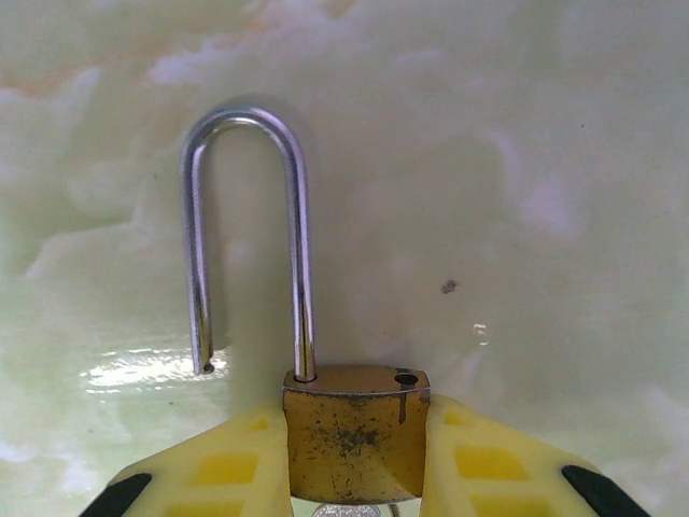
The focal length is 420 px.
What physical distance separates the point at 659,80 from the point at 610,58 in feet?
0.04

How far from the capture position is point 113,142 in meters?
0.08

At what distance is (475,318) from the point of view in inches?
3.62

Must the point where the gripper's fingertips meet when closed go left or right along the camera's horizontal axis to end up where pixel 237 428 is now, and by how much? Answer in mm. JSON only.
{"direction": "left", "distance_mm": 22}

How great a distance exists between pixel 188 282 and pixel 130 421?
0.04 m

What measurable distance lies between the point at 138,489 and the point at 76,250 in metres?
0.05

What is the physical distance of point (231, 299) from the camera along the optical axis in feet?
0.29

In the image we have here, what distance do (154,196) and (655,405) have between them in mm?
122

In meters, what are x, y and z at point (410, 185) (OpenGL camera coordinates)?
(0.013, 0.015, -0.084)

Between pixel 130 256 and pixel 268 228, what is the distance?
0.097 ft

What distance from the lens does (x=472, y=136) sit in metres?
0.08

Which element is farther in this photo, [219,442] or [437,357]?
[437,357]

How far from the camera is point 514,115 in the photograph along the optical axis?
8.1 cm

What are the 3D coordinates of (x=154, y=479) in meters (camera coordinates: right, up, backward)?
(-0.029, -0.033, -0.063)

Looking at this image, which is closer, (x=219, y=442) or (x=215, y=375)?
(x=219, y=442)

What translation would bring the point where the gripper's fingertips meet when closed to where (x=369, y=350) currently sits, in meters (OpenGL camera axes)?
(0.003, 0.016, -0.001)

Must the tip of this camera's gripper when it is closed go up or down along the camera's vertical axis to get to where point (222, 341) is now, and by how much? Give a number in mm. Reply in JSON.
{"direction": "up", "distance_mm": 18}

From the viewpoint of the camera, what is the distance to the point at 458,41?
7.7 cm

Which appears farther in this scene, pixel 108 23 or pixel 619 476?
pixel 619 476

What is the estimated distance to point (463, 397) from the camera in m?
0.10

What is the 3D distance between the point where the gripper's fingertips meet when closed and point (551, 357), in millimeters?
47

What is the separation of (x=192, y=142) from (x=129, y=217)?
0.02 metres

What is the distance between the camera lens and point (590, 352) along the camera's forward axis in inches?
3.73

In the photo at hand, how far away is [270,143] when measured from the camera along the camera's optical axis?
0.268ft

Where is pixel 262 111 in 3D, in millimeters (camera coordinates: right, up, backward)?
(-16, 28, -80)
